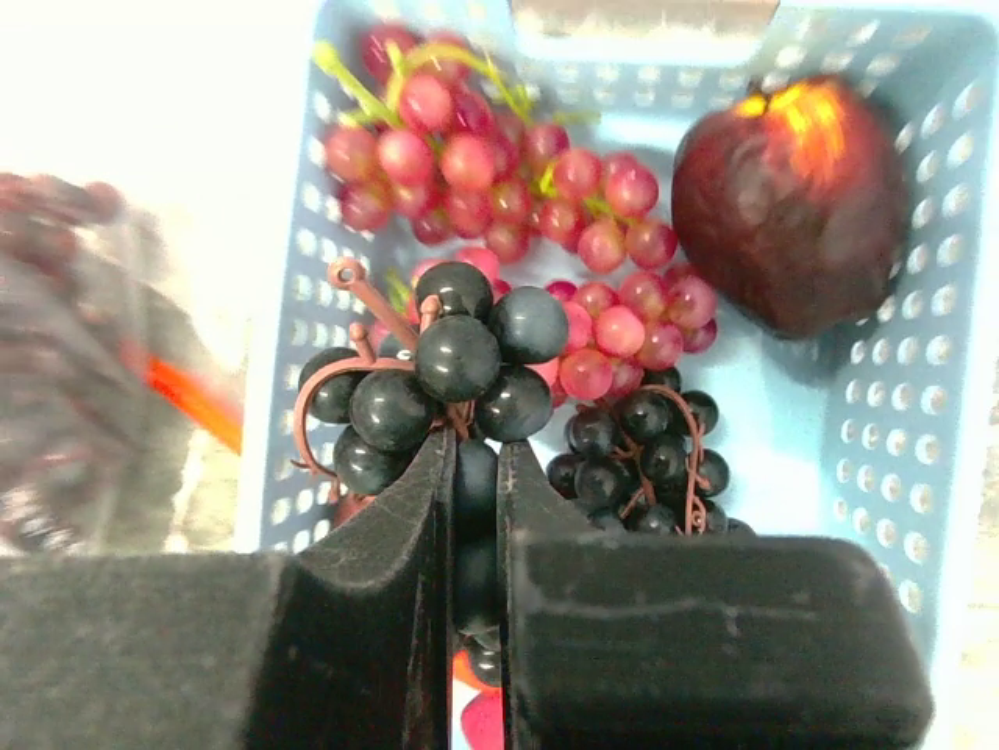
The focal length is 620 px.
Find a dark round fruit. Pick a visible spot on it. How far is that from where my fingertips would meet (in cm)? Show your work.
Where the fingertips would meet: pixel (498, 440), depth ≈ 14.9 cm
Dark round fruit: pixel (515, 407), depth ≈ 13.1 cm
Forward = object depth - fingertip depth = 13.1 - 14.9 = -1.8 cm
Right of the fingertips ≈ 0.4 cm
Down from the fingertips ≈ -0.9 cm
Total distance = √(forward² + right² + down²) = √((-1.8)² + 0.4² + (-0.9)²) = 2.1 cm
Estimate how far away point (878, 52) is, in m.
0.19
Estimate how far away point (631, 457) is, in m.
0.23
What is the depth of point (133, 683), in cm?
2.9
